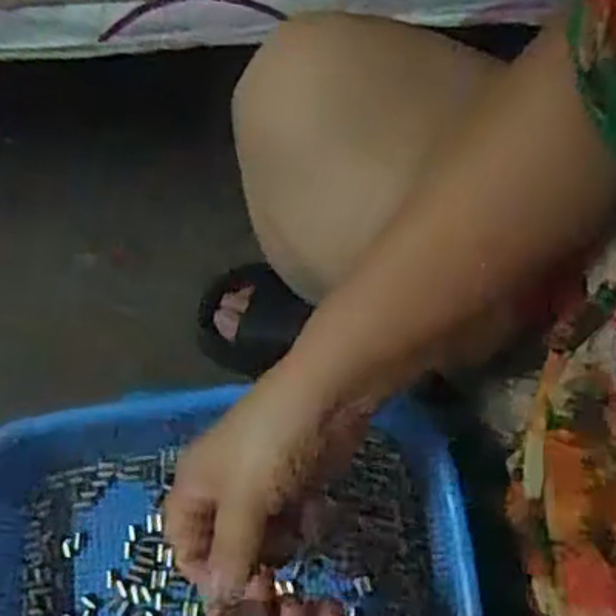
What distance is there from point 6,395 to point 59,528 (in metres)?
0.421

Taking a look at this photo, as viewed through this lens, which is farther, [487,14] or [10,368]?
[10,368]

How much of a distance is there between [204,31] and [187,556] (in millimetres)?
323

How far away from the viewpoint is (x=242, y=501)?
40.7cm

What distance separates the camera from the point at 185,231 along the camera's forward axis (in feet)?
2.897

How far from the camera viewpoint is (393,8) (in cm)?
55.9

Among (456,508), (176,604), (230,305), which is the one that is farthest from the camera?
(230,305)

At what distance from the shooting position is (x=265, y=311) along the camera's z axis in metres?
0.853

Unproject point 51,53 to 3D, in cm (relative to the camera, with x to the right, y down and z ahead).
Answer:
(-16.7, -16.6, 57.3)

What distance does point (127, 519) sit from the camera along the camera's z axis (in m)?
0.563

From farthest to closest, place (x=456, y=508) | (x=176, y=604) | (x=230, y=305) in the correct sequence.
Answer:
(x=230, y=305) > (x=176, y=604) > (x=456, y=508)

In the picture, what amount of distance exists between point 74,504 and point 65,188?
0.386 metres

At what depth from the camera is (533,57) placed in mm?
465

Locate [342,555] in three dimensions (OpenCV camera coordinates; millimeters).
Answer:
(21, 154, 548)

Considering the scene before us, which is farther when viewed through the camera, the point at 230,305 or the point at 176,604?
the point at 230,305

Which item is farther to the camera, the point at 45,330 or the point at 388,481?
the point at 45,330

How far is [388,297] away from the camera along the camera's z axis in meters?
0.405

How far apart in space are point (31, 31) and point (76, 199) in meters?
0.317

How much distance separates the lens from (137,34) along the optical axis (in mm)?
563

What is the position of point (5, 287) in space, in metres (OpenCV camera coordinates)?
(-0.312, -0.021, 0.906)

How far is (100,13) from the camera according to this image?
1.808ft

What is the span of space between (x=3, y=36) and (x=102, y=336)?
43.7 centimetres

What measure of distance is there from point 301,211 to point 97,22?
187 mm
